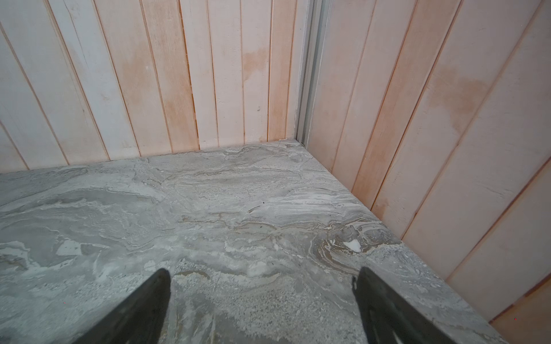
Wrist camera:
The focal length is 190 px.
Query: I'm trying to figure out if the surface at <288, 80> or the surface at <382, 122> is closer to the camera. Which?
Result: the surface at <382, 122>
Query: The surface at <276, 110>: more than 80 centimetres from the lens or not? Reply YES or NO.
Result: NO
Query: Now determine: the surface at <246, 204> or the surface at <207, 112>, which is farther from the camera?
Result: the surface at <207, 112>
Query: Tell me the distance from the viewpoint to the surface at <110, 91>. Measure in centimetres. A rough figure will do. Spell it out.
Result: thirty-nine centimetres
